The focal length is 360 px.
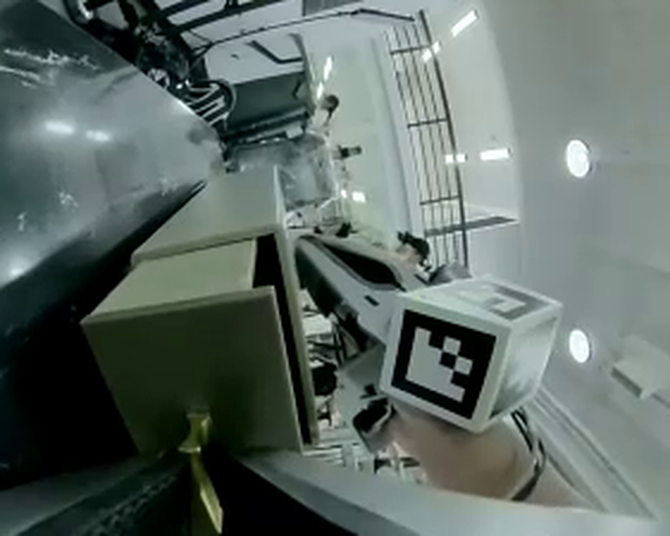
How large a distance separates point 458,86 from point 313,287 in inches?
293.08

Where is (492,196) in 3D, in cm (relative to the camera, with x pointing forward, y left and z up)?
(717.8, -306.8, 134.0)

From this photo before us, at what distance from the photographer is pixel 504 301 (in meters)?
0.220

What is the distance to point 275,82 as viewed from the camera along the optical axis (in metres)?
2.653

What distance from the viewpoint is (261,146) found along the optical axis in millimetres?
2651

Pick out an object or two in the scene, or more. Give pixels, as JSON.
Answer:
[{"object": "drawer", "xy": [187, 360]}]

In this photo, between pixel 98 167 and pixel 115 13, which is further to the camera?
pixel 115 13

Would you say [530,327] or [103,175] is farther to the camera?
[530,327]

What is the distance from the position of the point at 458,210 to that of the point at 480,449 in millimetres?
6910

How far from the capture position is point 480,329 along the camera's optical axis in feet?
0.638

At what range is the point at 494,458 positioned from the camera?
0.224 metres

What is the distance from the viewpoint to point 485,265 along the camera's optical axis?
273.15 inches

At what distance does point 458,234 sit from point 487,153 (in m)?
1.656

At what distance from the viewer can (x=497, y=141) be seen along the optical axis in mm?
6756

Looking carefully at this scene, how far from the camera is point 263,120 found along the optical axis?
9.461 feet

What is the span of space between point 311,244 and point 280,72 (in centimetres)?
280.7

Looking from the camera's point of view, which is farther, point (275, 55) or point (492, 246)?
point (492, 246)

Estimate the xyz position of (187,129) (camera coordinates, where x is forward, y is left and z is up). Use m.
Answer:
(0.301, 0.129, 0.131)
